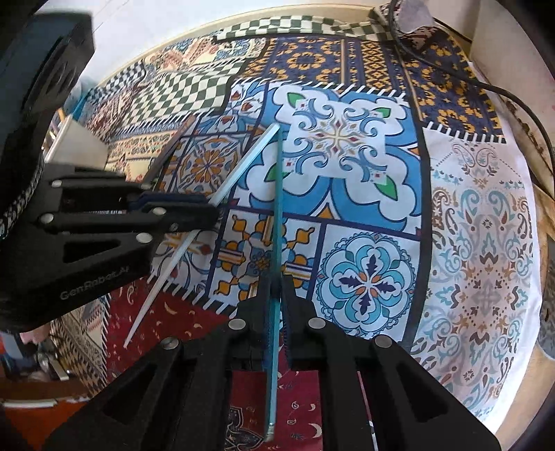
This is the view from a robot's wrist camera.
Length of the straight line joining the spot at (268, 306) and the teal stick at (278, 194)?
72 mm
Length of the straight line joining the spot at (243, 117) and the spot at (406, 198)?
148 mm
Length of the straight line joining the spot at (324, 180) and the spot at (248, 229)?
59 mm
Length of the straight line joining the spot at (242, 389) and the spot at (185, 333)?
58 mm
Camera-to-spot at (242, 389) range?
114 mm
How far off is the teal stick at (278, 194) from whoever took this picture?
137 mm
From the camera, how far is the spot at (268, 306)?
94 mm
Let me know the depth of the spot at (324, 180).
134 mm
